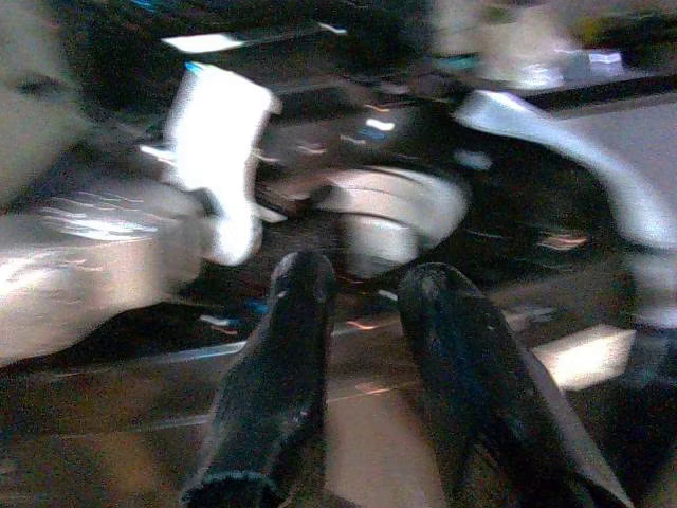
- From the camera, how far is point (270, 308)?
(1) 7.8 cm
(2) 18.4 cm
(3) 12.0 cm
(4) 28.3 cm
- (1)
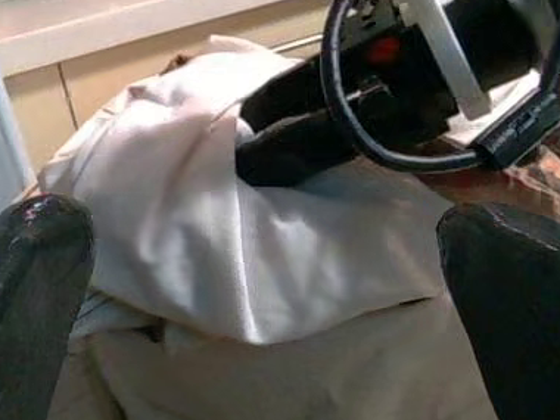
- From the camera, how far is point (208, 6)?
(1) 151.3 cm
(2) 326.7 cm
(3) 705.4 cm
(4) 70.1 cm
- (4)
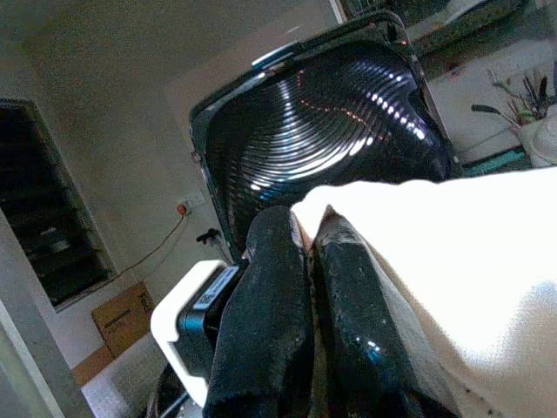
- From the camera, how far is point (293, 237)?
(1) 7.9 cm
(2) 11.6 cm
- (1)
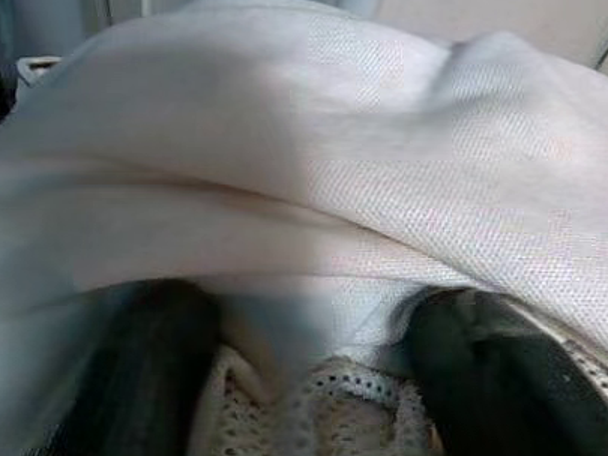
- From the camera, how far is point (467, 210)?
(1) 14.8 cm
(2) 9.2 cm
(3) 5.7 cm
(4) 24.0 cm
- (2)
